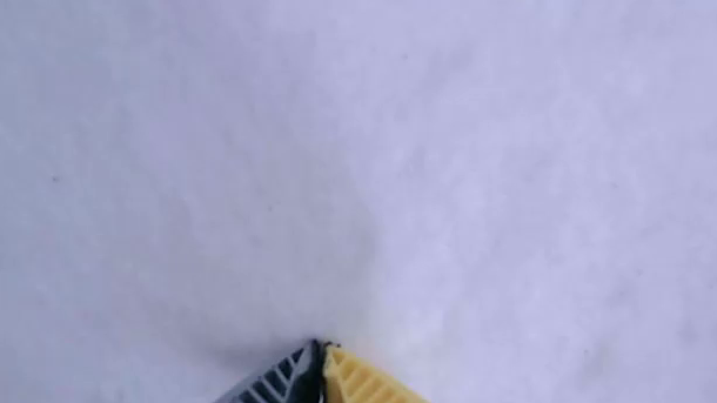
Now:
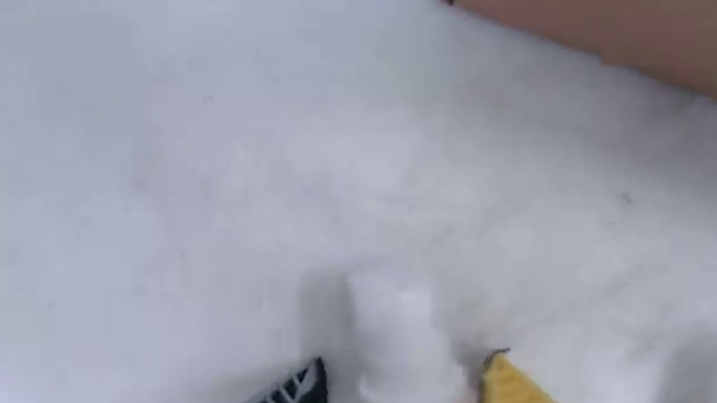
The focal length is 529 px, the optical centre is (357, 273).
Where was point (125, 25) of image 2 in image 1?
out of view
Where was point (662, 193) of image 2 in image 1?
out of view
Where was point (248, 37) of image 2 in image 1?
out of view
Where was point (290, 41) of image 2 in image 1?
out of view
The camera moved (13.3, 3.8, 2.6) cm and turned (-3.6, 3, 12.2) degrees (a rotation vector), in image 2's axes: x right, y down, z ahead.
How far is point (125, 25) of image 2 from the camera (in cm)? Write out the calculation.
Match in image 1: out of view, so can't triangulate
Depth ≈ 10.4 cm
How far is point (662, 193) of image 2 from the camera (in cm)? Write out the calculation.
Match in image 1: out of view, so can't triangulate
Depth ≈ 12.8 cm
